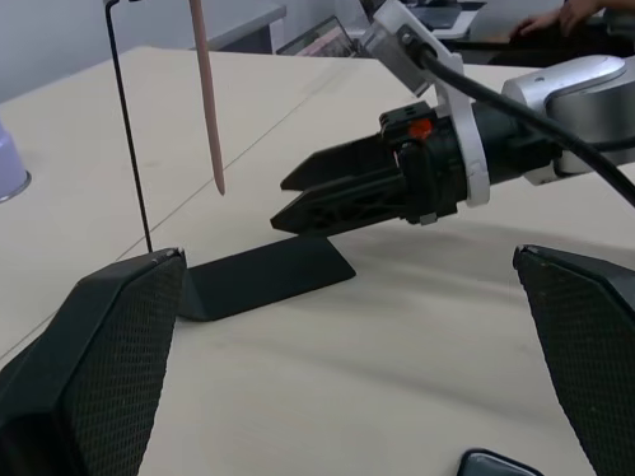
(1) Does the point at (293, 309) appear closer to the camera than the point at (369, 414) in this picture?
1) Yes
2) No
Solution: 2)
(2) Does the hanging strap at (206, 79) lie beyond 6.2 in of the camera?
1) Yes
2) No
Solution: 1)
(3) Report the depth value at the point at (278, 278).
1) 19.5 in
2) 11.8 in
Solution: 2)
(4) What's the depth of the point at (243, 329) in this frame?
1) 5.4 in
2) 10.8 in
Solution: 2)
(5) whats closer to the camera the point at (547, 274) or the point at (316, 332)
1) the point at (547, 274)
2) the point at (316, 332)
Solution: 1)
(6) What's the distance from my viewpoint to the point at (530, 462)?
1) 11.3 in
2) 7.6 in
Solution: 2)
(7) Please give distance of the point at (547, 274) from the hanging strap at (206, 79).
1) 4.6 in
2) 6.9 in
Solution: 2)
